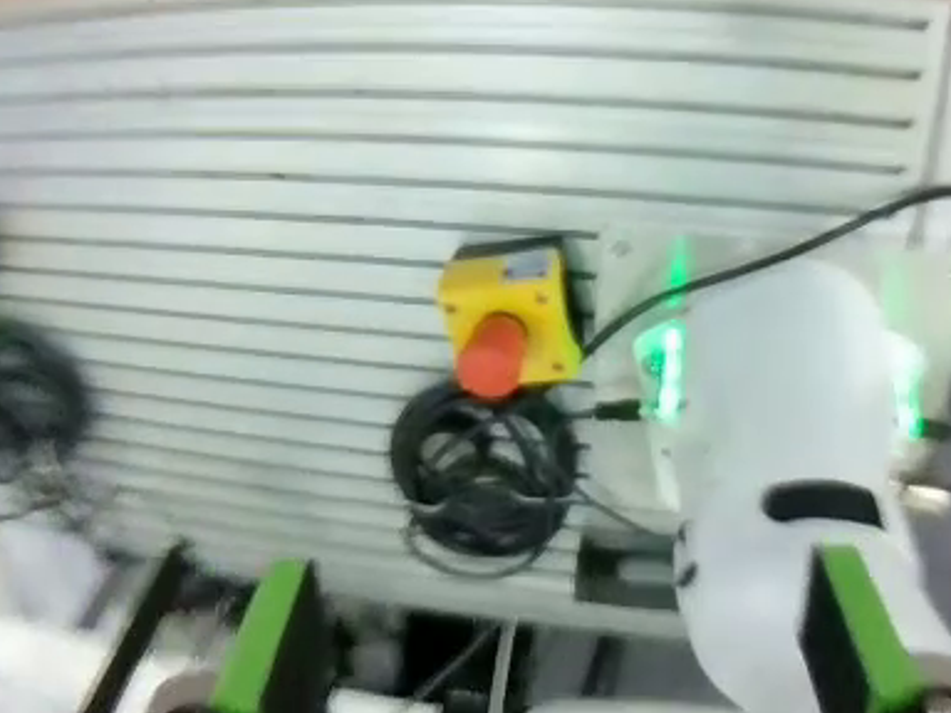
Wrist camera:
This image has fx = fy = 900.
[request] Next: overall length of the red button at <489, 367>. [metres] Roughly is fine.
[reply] Roughly 0.05 m at its longest.
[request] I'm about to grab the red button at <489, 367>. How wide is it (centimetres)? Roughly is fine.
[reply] Maybe 3 cm.
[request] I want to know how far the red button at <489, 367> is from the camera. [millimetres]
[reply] The depth is 504 mm.
